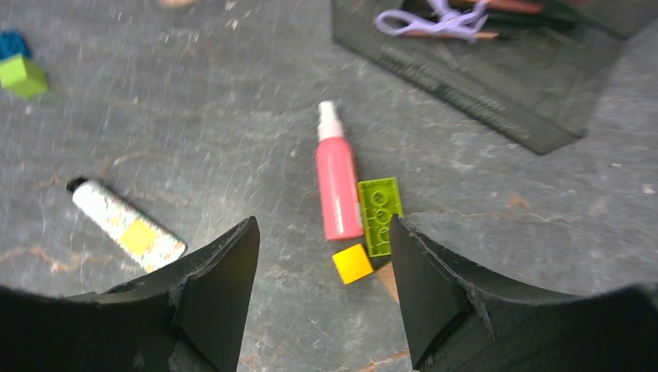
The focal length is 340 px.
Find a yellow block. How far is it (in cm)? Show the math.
Location: (353, 263)
Edge pixels: (337, 271), (367, 256)
Size in pixels = √((367 − 337)² + (271 − 256)²) = 34 px
Real size ≈ 2.7 cm
Depth = focal length × real size / size in pixels = 340 × 2.7 / 34 = 27.0 cm
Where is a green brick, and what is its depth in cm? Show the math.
Location: (379, 204)
Edge pixels: (376, 179), (388, 255)
Size in pixels = √((388 − 376)² + (255 − 179)²) = 77 px
Real size ≈ 6.5 cm
Depth = focal length × real size / size in pixels = 340 × 6.5 / 77 = 28.7 cm
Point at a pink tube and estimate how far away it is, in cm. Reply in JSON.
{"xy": [338, 186], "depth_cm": 27.9}
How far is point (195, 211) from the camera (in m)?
0.306
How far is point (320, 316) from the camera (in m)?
0.284
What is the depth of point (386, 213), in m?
0.289
